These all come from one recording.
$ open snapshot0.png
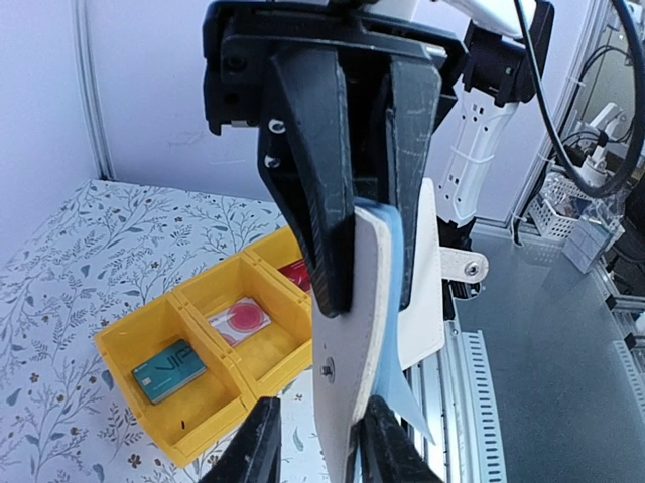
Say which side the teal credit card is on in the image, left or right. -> Left
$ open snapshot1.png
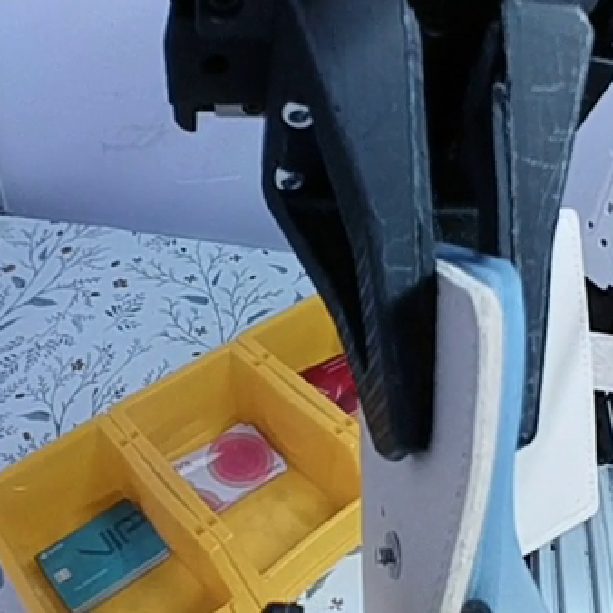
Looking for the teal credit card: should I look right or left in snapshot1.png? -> Left
